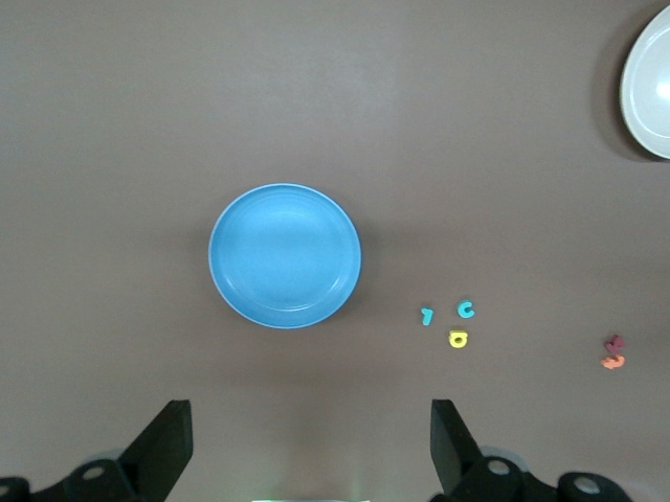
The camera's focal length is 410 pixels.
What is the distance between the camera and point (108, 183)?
The depth of point (108, 183) is 51.9 cm.
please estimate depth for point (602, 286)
From the viewpoint of this photo, point (602, 286) is 59.1 cm away.
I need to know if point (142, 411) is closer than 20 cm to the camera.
No.
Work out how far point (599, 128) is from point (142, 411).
The Euclidean distance from point (599, 128) to point (142, 411) measures 76.0 cm.
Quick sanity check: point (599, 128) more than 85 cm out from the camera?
No.
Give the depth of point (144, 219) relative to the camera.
In this image, the depth of point (144, 219) is roughly 53.3 cm.
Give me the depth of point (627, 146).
Measured from the camera, point (627, 146) is 53.9 cm away.
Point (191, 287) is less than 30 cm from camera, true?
No.
